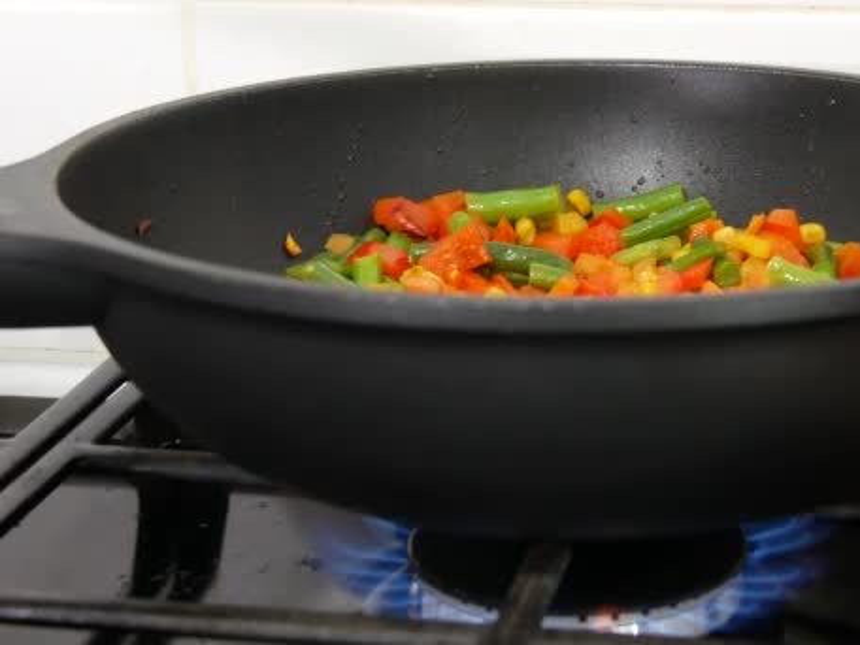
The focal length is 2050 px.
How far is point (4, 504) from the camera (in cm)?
59.6
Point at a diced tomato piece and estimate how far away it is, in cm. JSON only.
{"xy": [457, 253], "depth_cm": 66.4}
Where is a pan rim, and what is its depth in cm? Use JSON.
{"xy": [581, 315], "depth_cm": 47.1}
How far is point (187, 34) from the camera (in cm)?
73.9
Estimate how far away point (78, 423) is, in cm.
64.2
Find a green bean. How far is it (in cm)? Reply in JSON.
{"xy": [515, 202], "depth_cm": 68.8}
